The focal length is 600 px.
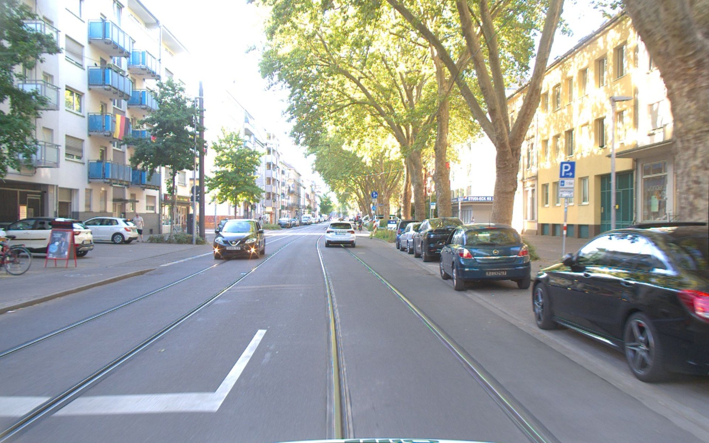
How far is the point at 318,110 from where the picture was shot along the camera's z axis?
141 ft

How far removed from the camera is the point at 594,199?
38384 mm

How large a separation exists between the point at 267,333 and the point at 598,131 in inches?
1383

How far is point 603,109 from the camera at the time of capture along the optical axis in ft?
121

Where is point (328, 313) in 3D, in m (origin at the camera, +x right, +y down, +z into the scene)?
(-0.53, 1.51, 9.93)

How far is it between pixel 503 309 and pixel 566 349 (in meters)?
3.25

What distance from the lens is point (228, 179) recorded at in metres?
58.7

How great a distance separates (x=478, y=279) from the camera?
509 inches

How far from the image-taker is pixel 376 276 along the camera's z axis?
16.7 meters

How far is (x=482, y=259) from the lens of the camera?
13.0 meters

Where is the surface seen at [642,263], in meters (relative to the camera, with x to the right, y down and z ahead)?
(2.94, 0.45, 6.21)

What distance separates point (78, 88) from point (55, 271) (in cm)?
2171

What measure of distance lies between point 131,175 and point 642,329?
129 feet

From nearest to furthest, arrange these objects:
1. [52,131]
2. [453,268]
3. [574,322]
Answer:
[574,322] < [453,268] < [52,131]

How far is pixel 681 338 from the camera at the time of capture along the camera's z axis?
17.1 feet

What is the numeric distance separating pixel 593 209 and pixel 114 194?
1265 inches

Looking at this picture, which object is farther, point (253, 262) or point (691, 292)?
point (253, 262)

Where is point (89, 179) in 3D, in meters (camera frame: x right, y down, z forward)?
(-16.75, -2.24, 36.88)

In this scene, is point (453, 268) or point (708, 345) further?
point (453, 268)

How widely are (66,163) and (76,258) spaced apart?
57.6 ft

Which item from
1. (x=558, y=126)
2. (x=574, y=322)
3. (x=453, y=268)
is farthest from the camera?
(x=558, y=126)

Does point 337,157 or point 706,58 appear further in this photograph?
point 337,157

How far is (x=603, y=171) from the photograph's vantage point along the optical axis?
37000 mm
